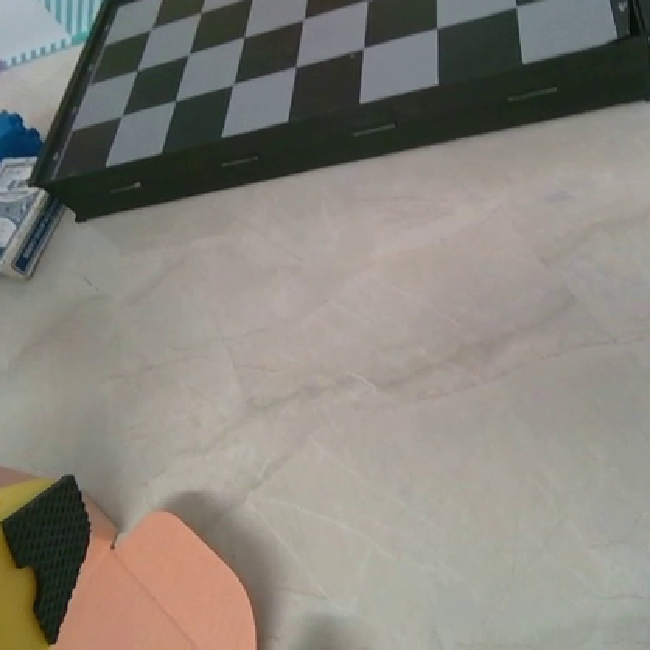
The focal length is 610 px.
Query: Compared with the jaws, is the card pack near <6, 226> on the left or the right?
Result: left
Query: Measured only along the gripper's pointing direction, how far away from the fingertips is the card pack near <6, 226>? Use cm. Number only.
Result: 30.2
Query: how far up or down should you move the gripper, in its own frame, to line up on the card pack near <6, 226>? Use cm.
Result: 7.2 down
